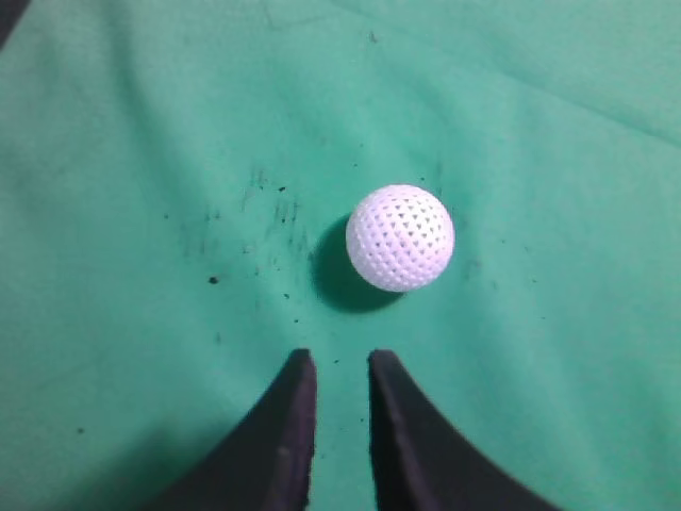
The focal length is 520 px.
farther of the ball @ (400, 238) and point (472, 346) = point (472, 346)
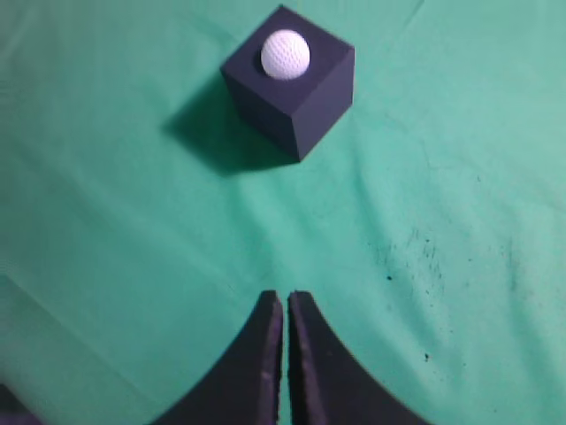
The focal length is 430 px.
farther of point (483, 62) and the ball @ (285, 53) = point (483, 62)
